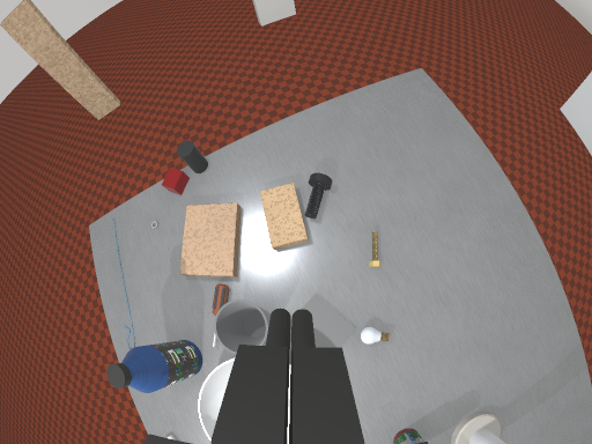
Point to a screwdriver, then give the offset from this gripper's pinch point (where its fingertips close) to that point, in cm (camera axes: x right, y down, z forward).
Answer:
(219, 301), offset (-11.7, 6.4, 26.2)

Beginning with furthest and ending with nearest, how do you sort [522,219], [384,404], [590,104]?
[590,104] > [522,219] > [384,404]

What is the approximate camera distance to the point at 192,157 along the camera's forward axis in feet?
1.544

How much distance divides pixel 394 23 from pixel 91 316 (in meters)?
2.957

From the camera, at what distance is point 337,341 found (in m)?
0.403

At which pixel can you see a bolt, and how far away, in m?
[375, 251], 0.427 m

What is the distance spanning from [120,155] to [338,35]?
5.820ft

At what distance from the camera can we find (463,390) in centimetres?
35.2

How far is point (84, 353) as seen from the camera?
4.387 ft

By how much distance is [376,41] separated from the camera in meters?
1.727

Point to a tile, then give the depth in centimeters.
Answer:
(327, 324), 41.3 centimeters

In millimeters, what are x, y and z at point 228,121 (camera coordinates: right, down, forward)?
(-412, -609, 1650)

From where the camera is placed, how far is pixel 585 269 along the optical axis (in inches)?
42.97

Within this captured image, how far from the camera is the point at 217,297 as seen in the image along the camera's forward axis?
427mm

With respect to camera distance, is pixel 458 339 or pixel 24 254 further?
pixel 24 254

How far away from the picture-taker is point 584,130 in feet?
4.097

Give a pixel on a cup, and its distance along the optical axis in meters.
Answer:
(241, 325), 0.418 meters

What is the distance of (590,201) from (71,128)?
4.092 m

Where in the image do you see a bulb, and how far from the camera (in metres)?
(374, 335), 0.379 metres

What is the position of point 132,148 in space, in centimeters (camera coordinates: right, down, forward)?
(-112.1, -50.3, 171.2)

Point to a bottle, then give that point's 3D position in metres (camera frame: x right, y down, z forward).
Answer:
(156, 365), at (-0.175, 0.181, 0.301)

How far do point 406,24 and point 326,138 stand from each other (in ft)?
6.665

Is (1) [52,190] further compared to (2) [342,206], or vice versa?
(1) [52,190]
